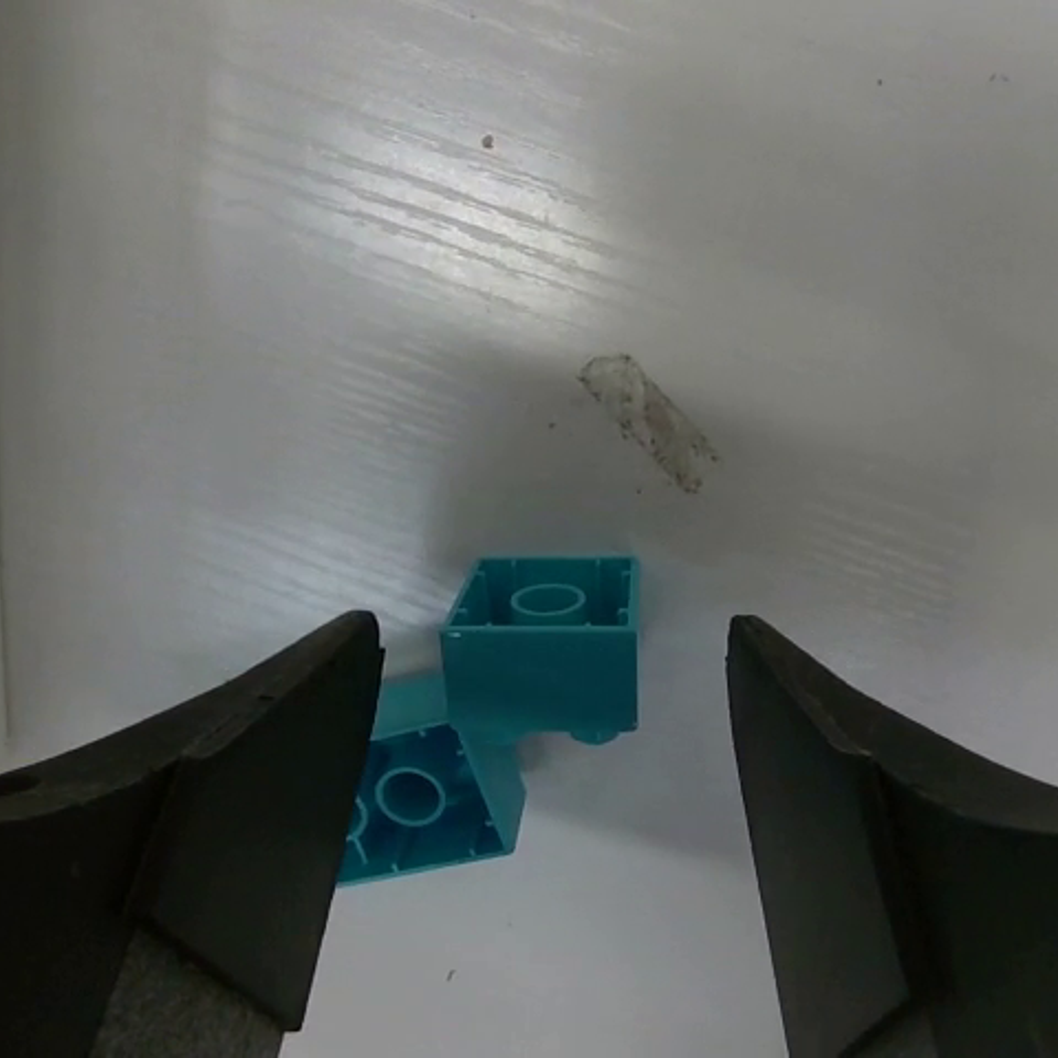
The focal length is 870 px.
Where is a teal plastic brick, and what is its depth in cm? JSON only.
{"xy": [543, 629], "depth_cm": 13.8}
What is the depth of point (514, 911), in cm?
19.5
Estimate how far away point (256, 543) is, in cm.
16.9
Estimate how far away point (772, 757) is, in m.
0.11
